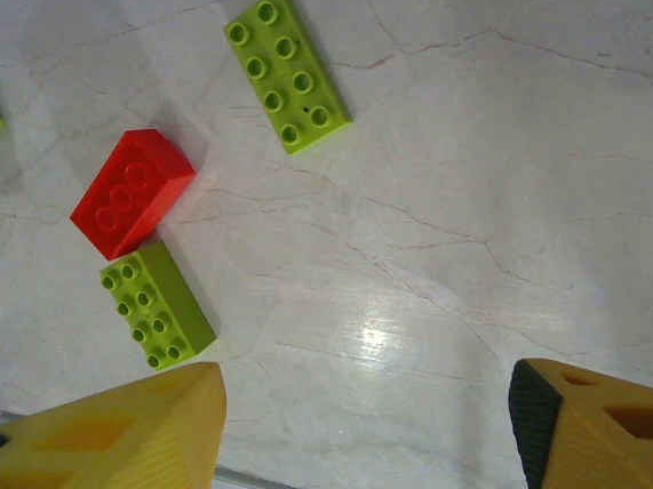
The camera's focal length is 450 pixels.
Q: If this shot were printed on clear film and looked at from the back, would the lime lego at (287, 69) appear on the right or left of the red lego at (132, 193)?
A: left
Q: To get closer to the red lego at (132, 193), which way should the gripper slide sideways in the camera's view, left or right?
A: left
